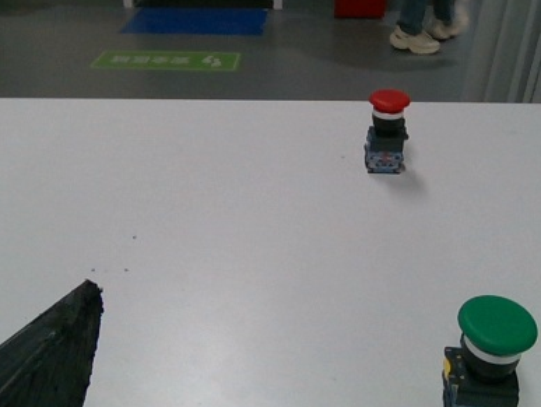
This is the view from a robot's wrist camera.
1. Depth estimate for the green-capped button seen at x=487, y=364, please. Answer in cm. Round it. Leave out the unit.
28
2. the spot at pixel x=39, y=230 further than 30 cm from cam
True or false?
true
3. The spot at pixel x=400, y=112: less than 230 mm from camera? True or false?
false
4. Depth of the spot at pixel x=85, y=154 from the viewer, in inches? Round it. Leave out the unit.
23
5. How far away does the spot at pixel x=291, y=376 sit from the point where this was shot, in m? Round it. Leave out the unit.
0.34
